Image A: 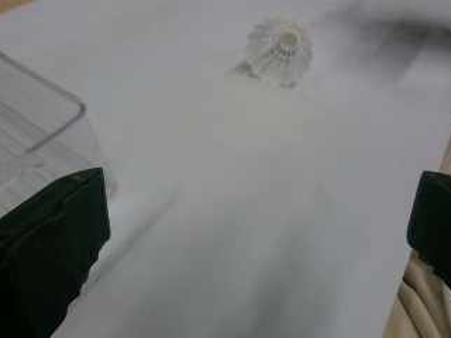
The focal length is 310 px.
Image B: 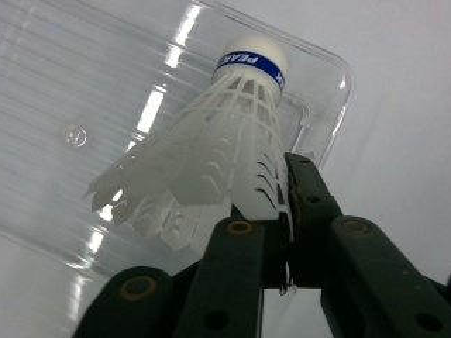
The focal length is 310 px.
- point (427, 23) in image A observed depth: 396 mm
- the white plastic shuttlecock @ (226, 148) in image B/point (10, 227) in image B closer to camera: the white plastic shuttlecock @ (226, 148) in image B
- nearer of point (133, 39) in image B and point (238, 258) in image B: point (238, 258) in image B
